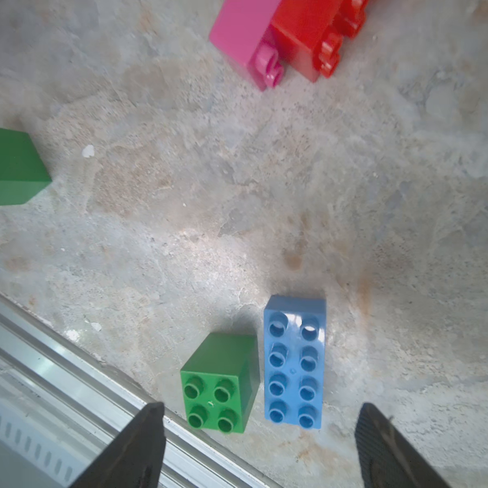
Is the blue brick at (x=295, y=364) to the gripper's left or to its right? right
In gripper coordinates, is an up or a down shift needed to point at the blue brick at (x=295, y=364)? down
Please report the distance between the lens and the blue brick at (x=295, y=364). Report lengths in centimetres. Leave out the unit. 14.4
